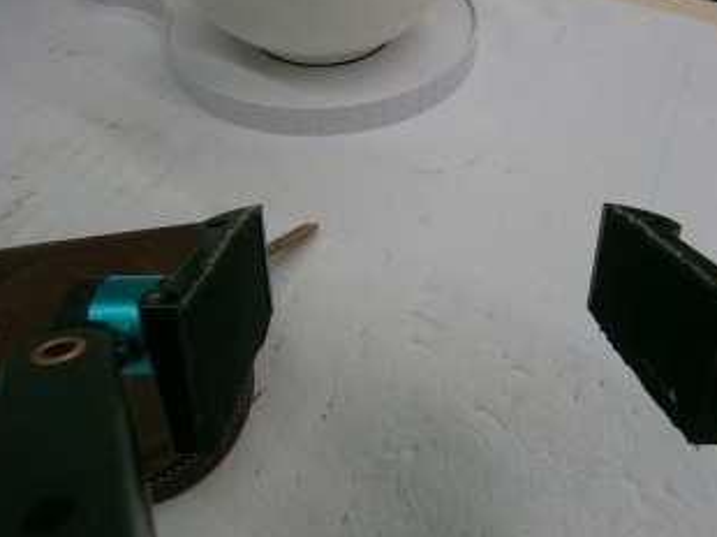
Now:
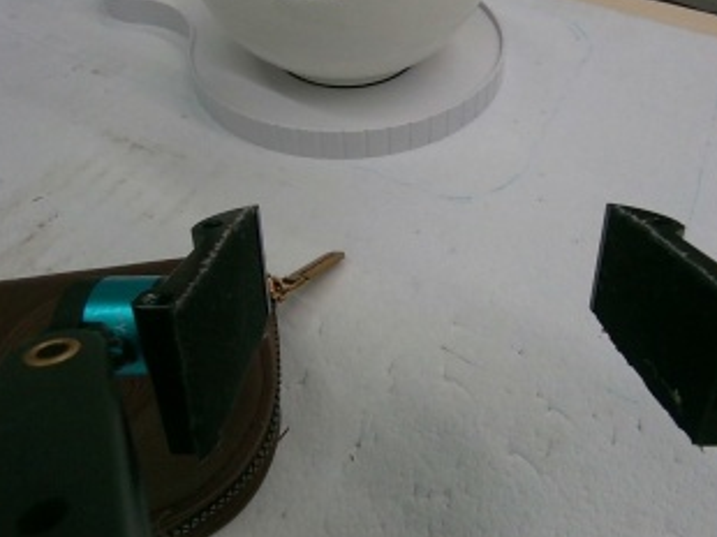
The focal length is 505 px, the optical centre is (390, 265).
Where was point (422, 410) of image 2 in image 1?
[392, 372]
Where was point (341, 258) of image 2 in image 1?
[314, 229]
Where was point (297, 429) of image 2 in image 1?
[270, 391]
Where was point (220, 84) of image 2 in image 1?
[196, 64]
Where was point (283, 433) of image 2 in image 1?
[257, 395]
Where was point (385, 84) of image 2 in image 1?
[359, 62]
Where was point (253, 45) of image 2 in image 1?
[226, 23]
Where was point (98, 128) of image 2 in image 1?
[74, 108]
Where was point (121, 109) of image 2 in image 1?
[98, 90]
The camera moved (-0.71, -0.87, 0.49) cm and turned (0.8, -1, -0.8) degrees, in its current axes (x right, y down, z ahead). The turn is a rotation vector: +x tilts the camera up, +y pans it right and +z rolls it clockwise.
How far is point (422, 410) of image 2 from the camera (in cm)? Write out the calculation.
Match in image 1: (392, 372)
Lens distortion: small
Corrected for the turn = (392, 372) rotated by (-0.8, 1, 0.8) degrees = (399, 379)
Parallax in y = 379 - 410 = -31 px
Pixels from centre = 379 - 265 = 114 px
Depth = (focal length * move down - pixels from centre * move ahead) / parallax = (505 * (-0.87) - 114 * 0.49) / (-31) = (-439.35 - 55.86) / (-31) = -495.21 / (-31) = 16.0 cm
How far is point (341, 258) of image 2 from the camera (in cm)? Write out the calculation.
Match in image 1: (314, 229)
Lens distortion: small
Corrected for the turn = (314, 229) rotated by (-0.8, 1, 0.8) degrees = (324, 235)
Parallax in y = 235 - 258 = -23 px
Pixels from centre = 235 - 265 = -30 px
Depth = (focal length * move down - pixels from centre * move ahead) / parallax = (505 * (-0.87) - (-30) * 0.49) / (-23) = (-439.35 - (-14.7)) / (-23) = -424.65 / (-23) = 18.5 cm
